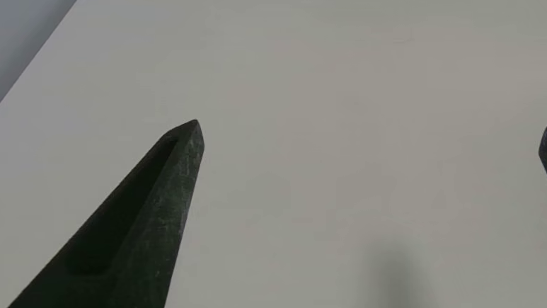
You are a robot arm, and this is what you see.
Pixel column 115, row 265 and pixel column 49, row 95: how much farther off is the second one?
A) 86.1 cm B) 46.9 cm C) 158.0 cm D) 25.6 cm
D)

Estimate the camera's range to pixel column 96, row 32.
A) 18.2 cm B) 39.1 cm
B)

Pixel column 144, row 241 is how far from the camera?
A) 8.8 cm B) 13.9 cm C) 5.5 cm
A)

I'd like the distance from the camera to pixel column 141, row 232.
A) 8.7 cm B) 17.2 cm C) 33.9 cm
A)

I want the one farther from the camera, pixel column 76, row 93 or pixel column 538, row 100.
A) pixel column 538, row 100 B) pixel column 76, row 93
B)

Find the distance between pixel column 115, row 265 and pixel column 144, row 241.
0.8 cm.

